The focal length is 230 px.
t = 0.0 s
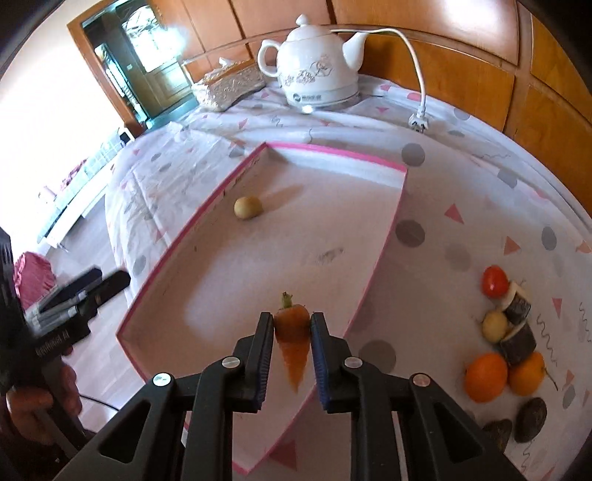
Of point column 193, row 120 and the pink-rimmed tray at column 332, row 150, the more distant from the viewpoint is point column 193, row 120.
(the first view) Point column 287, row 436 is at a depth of 13.4 cm.
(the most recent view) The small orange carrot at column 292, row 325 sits 11.1 cm from the camera.
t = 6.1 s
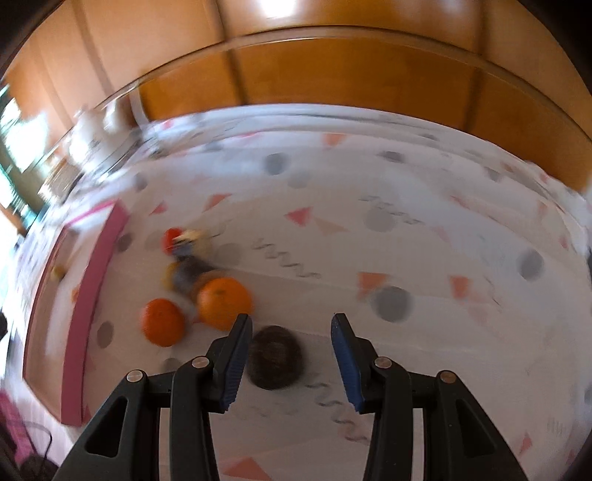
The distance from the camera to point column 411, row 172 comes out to 20.8 cm.
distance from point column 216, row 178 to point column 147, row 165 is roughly 13.4 cm
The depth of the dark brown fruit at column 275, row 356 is 13.7 cm.
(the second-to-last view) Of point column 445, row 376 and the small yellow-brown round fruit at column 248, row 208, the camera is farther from the small yellow-brown round fruit at column 248, row 208.
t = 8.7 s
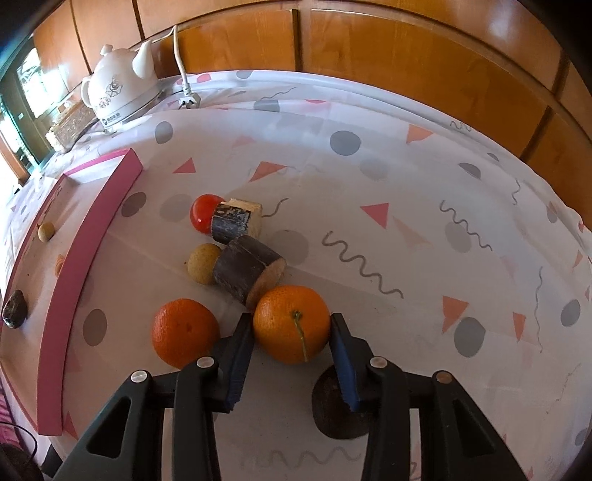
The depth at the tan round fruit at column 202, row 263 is 13.0 cm.
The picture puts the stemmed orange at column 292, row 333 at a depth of 9.9 cm.
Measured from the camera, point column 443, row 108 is 21.7 cm away.
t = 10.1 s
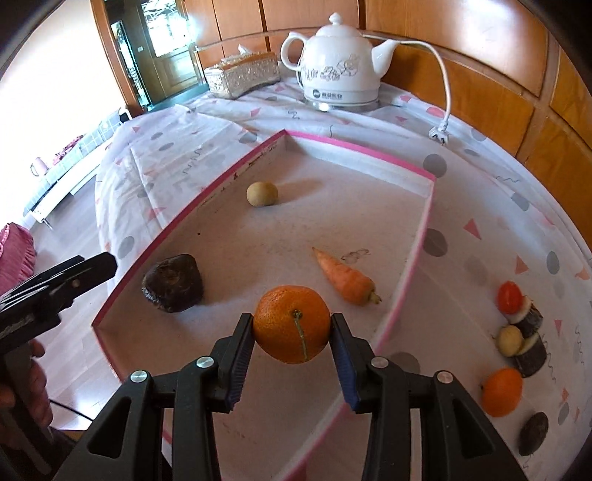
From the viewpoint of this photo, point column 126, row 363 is 13.9 cm away.
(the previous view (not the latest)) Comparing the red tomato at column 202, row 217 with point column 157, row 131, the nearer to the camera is the red tomato at column 202, row 217.
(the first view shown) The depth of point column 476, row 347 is 13.3 cm.
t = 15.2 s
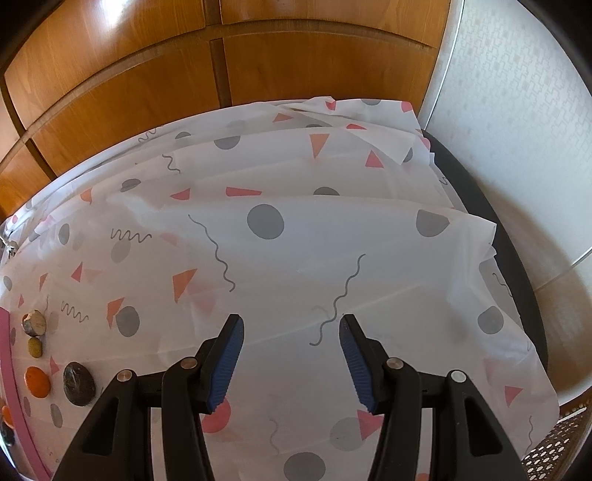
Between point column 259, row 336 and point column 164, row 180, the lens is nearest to point column 259, row 336.
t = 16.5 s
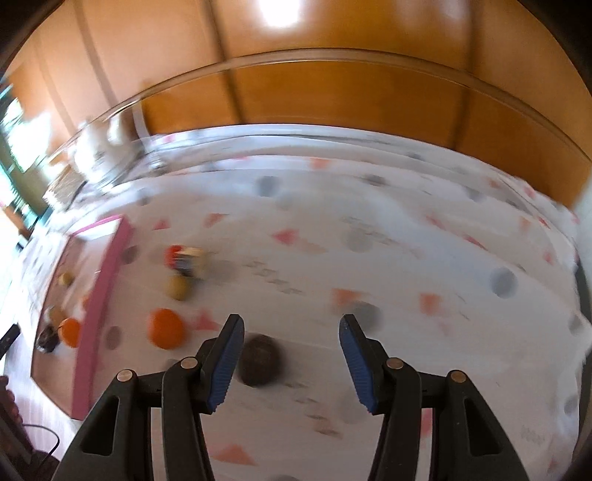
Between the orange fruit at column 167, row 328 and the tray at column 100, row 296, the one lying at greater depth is the tray.
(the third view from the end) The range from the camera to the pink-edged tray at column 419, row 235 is 15.9 cm.
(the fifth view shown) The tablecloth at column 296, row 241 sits 18.5 cm from the camera.
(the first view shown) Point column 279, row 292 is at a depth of 19.4 cm.
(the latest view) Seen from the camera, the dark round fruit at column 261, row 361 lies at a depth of 16.4 cm.
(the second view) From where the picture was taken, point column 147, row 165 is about 28.2 cm away.
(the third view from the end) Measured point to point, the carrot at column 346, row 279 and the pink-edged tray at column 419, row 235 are 7.2 cm apart.
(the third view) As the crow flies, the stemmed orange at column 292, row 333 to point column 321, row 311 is 1.8 cm.
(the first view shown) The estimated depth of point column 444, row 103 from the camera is 25.7 cm.
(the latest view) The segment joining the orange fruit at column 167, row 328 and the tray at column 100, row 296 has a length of 14.0 cm.
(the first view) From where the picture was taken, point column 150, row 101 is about 268.7 cm away.
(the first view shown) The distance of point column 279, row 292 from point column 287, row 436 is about 12.2 cm.
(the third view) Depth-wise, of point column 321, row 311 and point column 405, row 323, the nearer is point column 321, row 311.
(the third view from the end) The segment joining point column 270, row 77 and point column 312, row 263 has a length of 56.6 cm.
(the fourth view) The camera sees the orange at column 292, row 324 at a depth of 9.9 cm.
